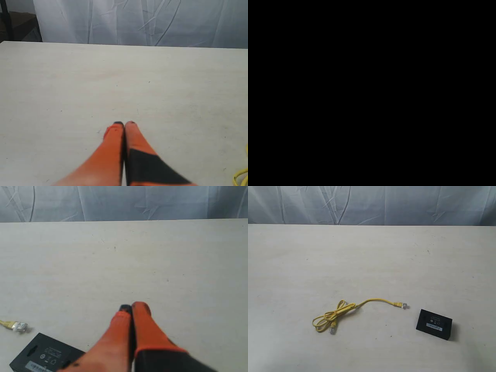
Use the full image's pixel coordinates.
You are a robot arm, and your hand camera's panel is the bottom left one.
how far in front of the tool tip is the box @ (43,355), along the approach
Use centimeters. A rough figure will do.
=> About 11 cm.
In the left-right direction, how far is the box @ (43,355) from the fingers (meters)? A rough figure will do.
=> I'd say 0.12 m to the left.
